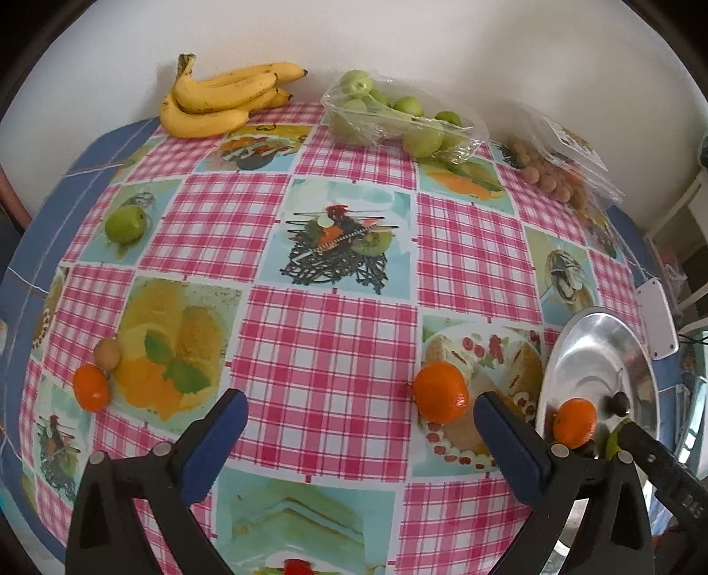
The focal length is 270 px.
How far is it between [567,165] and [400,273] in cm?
26.9

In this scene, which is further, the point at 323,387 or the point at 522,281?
the point at 522,281

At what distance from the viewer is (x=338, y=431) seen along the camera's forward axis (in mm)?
158

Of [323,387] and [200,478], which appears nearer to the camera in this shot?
[200,478]

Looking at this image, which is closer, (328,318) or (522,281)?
(328,318)

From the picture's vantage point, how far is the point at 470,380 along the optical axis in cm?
18.0

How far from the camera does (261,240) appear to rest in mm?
208

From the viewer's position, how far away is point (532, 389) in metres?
0.18

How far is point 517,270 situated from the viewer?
0.23m

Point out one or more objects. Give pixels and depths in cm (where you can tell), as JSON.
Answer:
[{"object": "brown fruit", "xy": [107, 352]}, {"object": "loose tangerine", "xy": [441, 391], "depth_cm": 14.4}, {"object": "green fruit", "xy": [125, 224]}]

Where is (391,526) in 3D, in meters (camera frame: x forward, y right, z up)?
(0.134, 0.021, -0.138)

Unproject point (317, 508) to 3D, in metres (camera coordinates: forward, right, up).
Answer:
(0.135, -0.025, -0.122)

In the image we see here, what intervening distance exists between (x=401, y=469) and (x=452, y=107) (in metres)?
0.45

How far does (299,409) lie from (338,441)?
0.03 metres

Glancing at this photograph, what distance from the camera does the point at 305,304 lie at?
0.19 meters

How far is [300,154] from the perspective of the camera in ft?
0.84

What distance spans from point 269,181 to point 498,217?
0.24 meters

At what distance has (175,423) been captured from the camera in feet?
0.47
